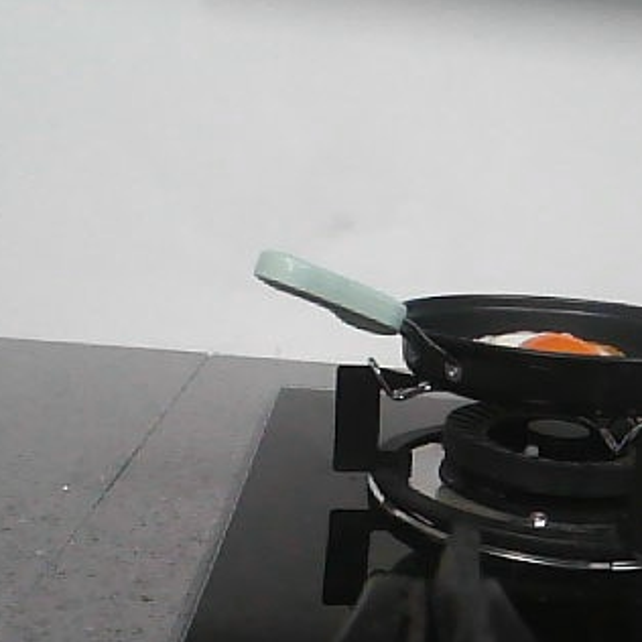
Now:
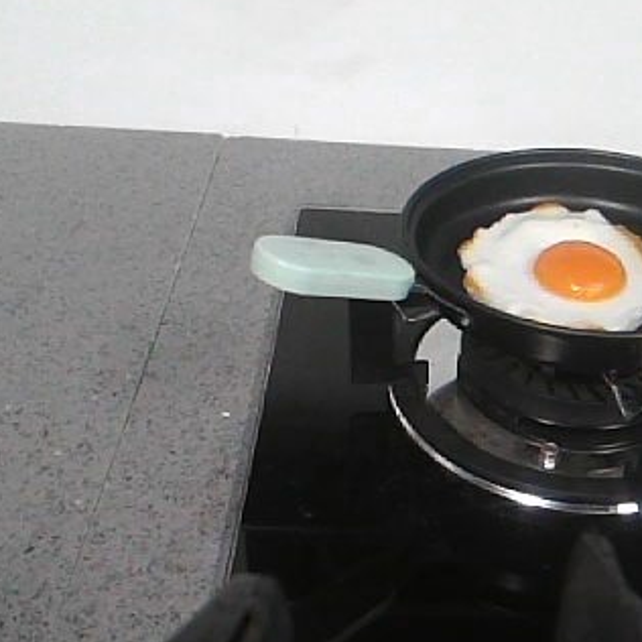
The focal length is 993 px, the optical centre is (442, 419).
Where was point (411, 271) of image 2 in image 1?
[403, 312]
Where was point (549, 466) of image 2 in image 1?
[537, 525]
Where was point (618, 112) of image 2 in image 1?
hidden
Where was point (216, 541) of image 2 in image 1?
[186, 581]
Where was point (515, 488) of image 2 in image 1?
[500, 545]
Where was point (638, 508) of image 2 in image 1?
[635, 564]
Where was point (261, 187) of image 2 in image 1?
[242, 380]
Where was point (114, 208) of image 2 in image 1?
[99, 385]
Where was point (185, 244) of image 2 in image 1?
[167, 407]
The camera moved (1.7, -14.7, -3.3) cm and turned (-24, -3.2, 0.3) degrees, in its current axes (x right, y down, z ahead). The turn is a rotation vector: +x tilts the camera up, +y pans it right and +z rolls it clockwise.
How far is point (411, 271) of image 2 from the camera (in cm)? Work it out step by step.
Match in image 1: (403, 312)
Lens distortion: small
With the camera's turn undone = (403, 312) rotated by (24, 3.2, -0.3) degrees = (456, -158)
Parallax in y = -158 − 271 = -429 px
Pixels from centre = -158 − 419 = -577 px
Depth = (focal length × move down − pixels from centre × move ahead) / parallax = (993 × (-14.7) − (-577) × (-3.3)) / (-429) = (-14597.1 − 1904.1) / (-429) = -16501.2 / (-429) = 38.5 cm
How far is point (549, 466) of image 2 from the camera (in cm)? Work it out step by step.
Match in image 1: (537, 525)
Lens distortion: small
With the camera's turn undone = (537, 525) rotated by (24, 3.2, -0.3) degrees = (599, 97)
Parallax in y = 97 − 466 = -369 px
Pixels from centre = 97 − 419 = -322 px
Depth = (focal length × move down − pixels from centre × move ahead) / parallax = (993 × (-14.7) − (-322) × (-3.3)) / (-369) = (-14597.1 − 1062.6) / (-369) = -15659.7 / (-369) = 42.4 cm
